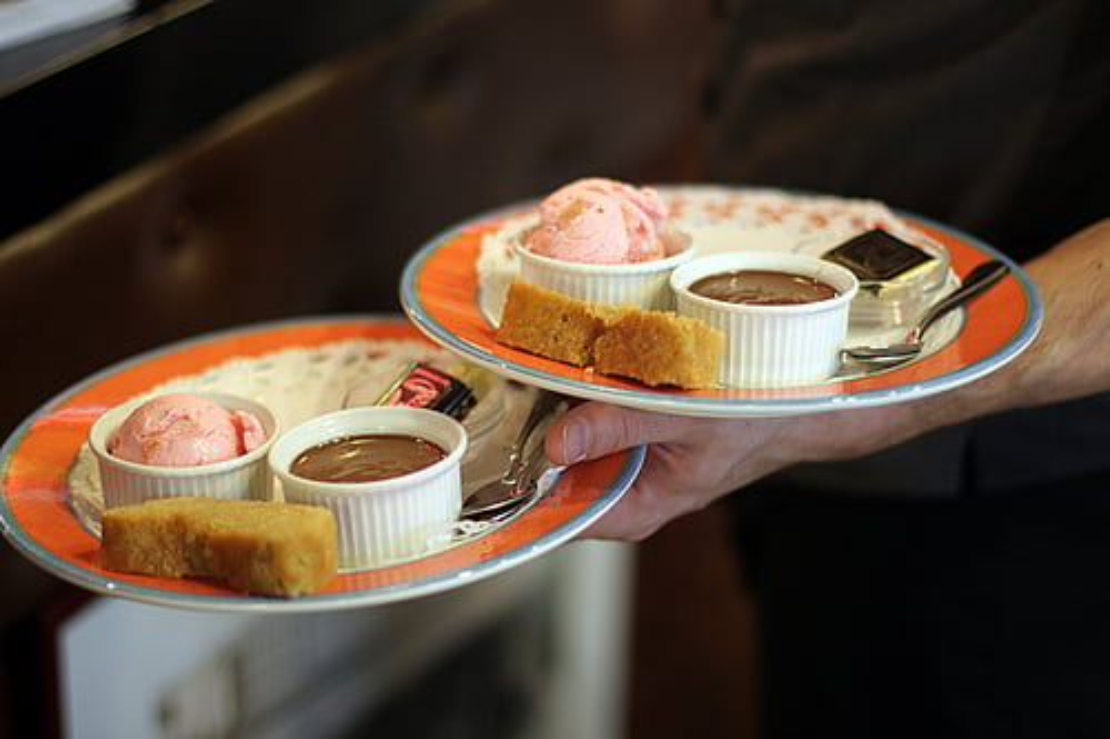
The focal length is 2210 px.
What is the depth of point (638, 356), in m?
0.869
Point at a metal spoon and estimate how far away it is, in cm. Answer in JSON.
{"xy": [933, 316], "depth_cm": 93.4}
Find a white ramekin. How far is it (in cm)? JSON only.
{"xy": [380, 500], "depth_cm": 85.3}
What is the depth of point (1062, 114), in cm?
111.4
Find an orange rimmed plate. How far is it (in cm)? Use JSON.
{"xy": [864, 387], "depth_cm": 87.1}
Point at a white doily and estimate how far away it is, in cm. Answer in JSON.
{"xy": [331, 389], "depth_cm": 97.8}
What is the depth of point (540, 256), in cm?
94.7
